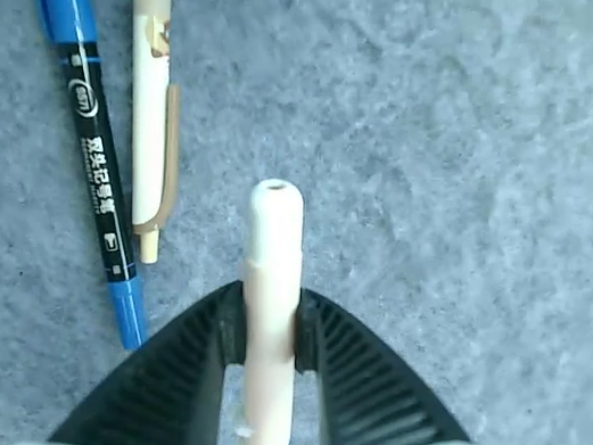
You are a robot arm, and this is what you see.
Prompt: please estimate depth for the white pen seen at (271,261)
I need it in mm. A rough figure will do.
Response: 115 millimeters.

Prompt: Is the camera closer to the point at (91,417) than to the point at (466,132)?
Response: Yes.

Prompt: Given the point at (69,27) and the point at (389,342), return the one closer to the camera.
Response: The point at (69,27).

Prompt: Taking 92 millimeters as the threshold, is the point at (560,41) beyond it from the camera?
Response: Yes.

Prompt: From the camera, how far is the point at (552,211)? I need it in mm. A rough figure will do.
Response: 186 millimeters.

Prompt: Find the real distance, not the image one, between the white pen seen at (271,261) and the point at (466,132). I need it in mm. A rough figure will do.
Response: 96 millimeters.

